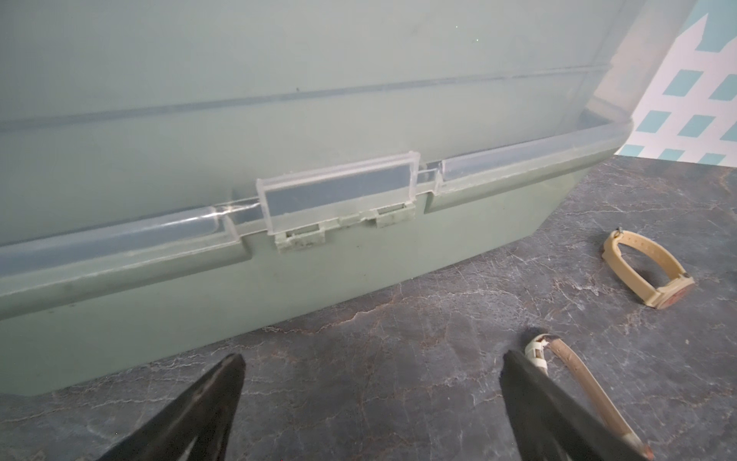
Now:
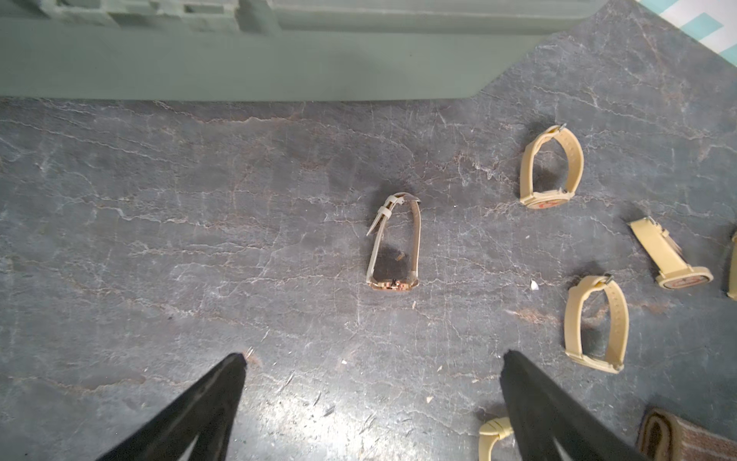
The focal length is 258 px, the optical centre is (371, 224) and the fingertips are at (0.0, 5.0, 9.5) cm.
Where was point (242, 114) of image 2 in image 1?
[348, 312]
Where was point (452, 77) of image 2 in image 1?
[525, 217]
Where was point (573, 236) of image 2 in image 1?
[725, 323]
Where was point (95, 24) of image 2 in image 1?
[303, 247]
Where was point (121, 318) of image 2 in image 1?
out of view
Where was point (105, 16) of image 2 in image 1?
[321, 234]
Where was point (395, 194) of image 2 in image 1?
[534, 339]
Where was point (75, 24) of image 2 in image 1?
[290, 250]
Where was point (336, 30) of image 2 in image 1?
[465, 200]
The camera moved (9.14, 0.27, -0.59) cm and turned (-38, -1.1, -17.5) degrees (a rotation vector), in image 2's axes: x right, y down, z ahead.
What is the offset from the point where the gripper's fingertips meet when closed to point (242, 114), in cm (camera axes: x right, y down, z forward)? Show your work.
Match in image 1: (348, 312)
Lens distortion: small
Corrected for the turn = (348, 312) rotated by (38, 1.1, 17.5) degrees = (354, 126)
Shift in x = 354 - 242 = 112 px
Pixels from centre = 354 - 371 = -17 px
Depth = (focal length · move right - pixels from centre · move ahead) / shift = (258 · 9.14 - (-17) · (-0.59)) / 112 = (2358.12 - 10.03) / 112 = 2348.09 / 112 = 21.0 cm
Right of the camera ≈ -10.6 cm
Down from the camera ≈ -8.4 cm
From the fingertips = (right, down, depth) - fingertips = (-10.6, -8.4, 21.0) - (0.0, 5.0, 9.5) = (-10.6, -13.4, 11.5) cm
Between the fingers? no
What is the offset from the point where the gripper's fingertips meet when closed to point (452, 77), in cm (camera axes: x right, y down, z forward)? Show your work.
Match in image 1: (525, 217)
Lens distortion: small
Corrected for the turn = (525, 217) rotated by (38, 1.1, 17.5) degrees = (589, 82)
Shift in x = 589 - 452 = 137 px
Pixels from centre = 589 - 371 = 218 px
Depth = (focal length · move right - pixels from centre · move ahead) / shift = (258 · 9.14 - 218 · (-0.59)) / 137 = (2358.12 - (-128.62)) / 137 = 2486.74 / 137 = 18.2 cm
Right of the camera ≈ 5.7 cm
Down from the camera ≈ -9.7 cm
From the fingertips = (right, down, depth) - fingertips = (5.7, -9.7, 18.2) - (0.0, 5.0, 9.5) = (5.7, -14.7, 8.7) cm
Between the fingers? no
